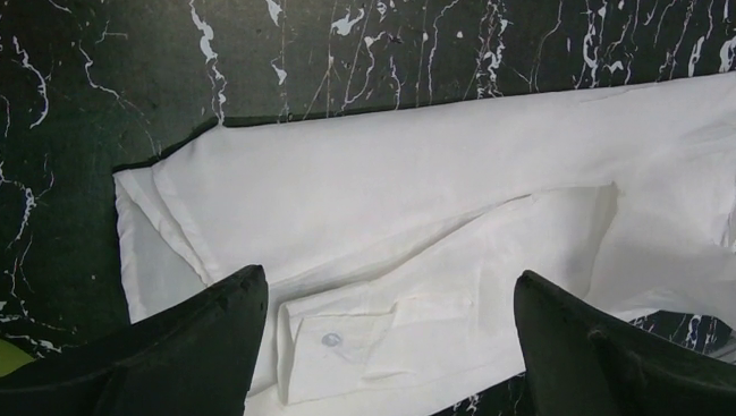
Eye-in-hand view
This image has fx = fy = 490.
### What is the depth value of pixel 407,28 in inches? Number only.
12.0

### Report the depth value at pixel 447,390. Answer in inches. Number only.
16.5

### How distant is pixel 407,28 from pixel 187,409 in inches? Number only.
10.4

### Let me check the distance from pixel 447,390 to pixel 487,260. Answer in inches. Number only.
4.9

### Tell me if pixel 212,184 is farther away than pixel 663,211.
no

